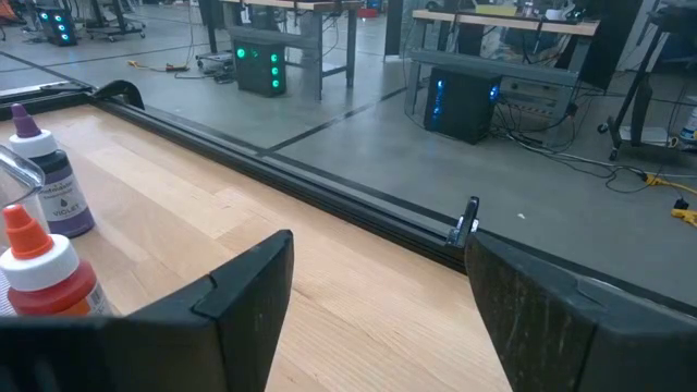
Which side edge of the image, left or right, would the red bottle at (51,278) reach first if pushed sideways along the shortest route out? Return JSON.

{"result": "left"}

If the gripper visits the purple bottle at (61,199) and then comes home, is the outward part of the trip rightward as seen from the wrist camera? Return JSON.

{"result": "no"}

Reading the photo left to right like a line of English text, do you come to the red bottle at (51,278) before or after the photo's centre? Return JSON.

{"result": "before"}

